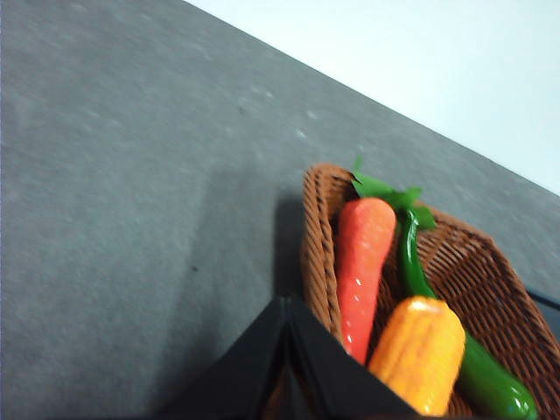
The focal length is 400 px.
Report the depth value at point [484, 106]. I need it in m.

Roughly 0.76 m.

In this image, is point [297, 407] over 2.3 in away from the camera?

yes

